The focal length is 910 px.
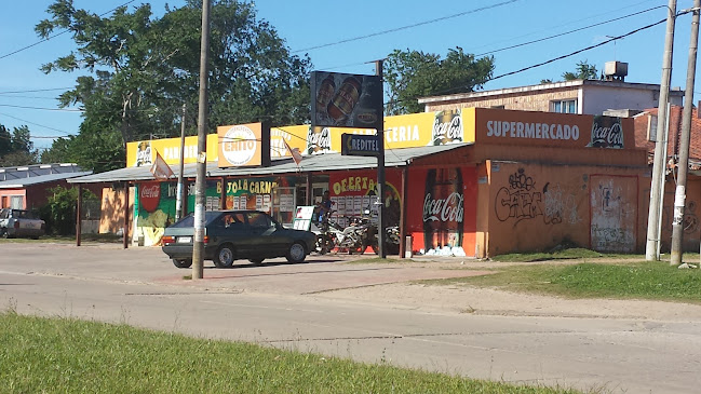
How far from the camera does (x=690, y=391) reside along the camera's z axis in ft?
27.3

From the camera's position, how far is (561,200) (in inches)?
1117

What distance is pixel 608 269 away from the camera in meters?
18.9

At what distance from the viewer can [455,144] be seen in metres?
28.2

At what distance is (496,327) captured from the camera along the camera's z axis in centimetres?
1338

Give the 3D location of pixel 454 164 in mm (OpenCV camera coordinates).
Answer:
(3210, -1003, 28062)

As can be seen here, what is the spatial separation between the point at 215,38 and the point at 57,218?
2453 cm

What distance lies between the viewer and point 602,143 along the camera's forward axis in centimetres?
2947

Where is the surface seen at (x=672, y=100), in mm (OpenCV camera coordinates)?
(17722, -5293, 49906)

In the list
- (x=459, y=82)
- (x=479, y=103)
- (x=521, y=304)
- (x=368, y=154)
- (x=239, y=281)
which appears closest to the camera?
(x=521, y=304)

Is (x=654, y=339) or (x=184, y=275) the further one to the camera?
(x=184, y=275)

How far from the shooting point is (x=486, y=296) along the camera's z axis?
17.2m

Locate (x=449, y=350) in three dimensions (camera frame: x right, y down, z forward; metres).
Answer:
(1.18, 1.83, 10.80)

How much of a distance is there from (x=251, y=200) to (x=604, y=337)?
84.6ft

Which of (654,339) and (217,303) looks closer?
(654,339)

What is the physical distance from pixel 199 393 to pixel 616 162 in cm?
2478

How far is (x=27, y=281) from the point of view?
69.6 feet

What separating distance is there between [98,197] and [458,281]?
4200cm

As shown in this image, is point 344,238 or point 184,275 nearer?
point 184,275

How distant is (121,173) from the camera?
139 ft

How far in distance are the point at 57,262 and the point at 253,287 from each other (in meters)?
11.8

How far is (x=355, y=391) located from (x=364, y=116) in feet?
65.7

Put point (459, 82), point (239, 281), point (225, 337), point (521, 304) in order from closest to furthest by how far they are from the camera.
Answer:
1. point (225, 337)
2. point (521, 304)
3. point (239, 281)
4. point (459, 82)
